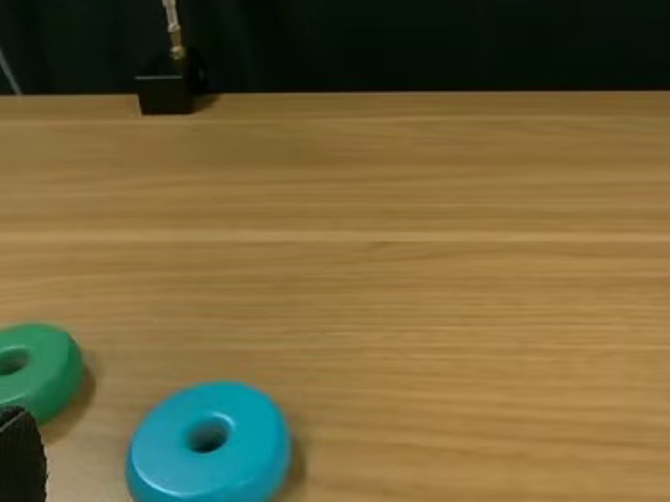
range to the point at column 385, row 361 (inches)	13.2
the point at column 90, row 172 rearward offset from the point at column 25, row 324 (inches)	6.7
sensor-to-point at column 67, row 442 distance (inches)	12.2
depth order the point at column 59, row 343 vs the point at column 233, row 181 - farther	point at column 233, row 181
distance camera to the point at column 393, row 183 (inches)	18.7
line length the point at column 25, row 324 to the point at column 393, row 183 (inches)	9.6
